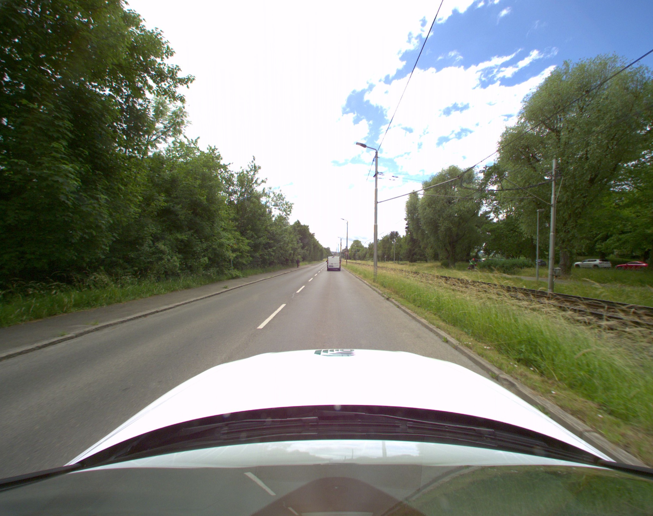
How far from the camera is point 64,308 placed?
6.66 m

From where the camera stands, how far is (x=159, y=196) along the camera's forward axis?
11.1 metres

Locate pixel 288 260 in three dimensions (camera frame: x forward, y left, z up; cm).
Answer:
(3932, 693, -66)

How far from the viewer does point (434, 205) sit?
129 feet

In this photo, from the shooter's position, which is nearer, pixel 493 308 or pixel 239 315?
pixel 493 308

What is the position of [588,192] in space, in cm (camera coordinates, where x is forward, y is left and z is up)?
(1964, -2065, 507)

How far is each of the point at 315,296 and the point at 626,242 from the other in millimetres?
30601

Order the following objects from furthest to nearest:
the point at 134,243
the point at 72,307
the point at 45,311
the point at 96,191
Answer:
the point at 134,243
the point at 96,191
the point at 72,307
the point at 45,311

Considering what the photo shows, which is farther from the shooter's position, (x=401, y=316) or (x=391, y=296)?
(x=391, y=296)

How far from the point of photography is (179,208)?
1261cm

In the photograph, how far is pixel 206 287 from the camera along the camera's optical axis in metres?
12.5

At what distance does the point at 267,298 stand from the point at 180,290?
4.65 m

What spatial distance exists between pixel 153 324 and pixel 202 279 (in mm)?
8233

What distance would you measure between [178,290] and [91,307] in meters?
4.26

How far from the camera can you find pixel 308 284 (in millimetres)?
14638

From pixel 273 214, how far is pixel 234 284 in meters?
16.2

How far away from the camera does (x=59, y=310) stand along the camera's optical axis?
6.49 meters

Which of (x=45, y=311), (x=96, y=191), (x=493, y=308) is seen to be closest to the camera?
(x=493, y=308)

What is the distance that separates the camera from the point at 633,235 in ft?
71.6

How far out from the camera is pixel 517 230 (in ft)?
113

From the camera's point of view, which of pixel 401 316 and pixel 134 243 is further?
pixel 134 243

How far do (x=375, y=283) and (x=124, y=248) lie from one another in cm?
1240

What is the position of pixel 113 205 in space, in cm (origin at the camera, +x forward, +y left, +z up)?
(828, 737, 171)
